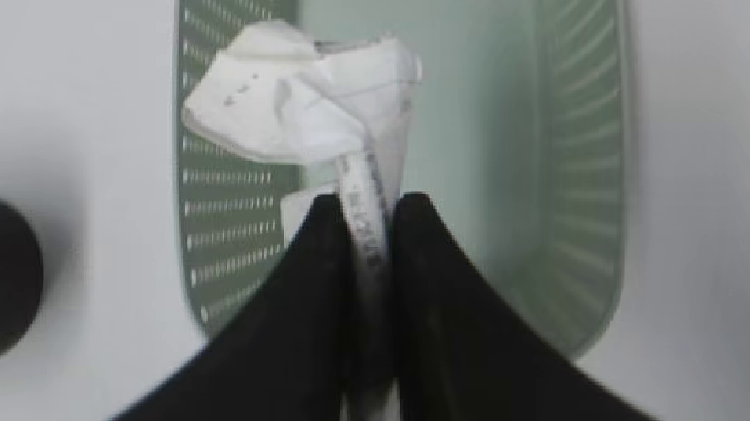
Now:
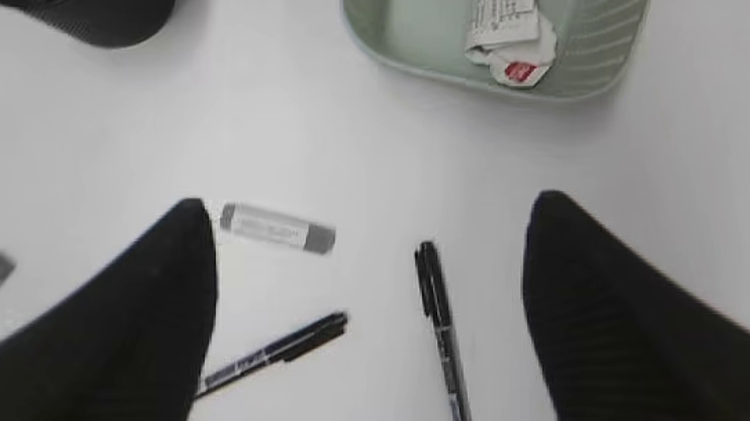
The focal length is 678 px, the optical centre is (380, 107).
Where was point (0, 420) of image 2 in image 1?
on the gripper
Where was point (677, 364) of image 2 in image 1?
on the gripper
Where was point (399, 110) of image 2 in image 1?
hidden
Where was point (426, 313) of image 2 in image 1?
out of view
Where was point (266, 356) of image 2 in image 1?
out of view
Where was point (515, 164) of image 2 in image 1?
hidden
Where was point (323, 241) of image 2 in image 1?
out of view
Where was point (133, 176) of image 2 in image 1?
out of view
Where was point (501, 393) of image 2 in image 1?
out of view
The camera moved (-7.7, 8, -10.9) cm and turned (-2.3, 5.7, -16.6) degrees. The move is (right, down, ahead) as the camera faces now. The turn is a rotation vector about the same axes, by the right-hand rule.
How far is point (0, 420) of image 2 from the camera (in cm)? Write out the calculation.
Match in image 1: it moves with the camera, so can't triangulate
Depth by eye ≈ 6.1 cm
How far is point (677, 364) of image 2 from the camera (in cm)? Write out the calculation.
Match in image 1: it moves with the camera, so can't triangulate
Depth by eye ≈ 7.1 cm
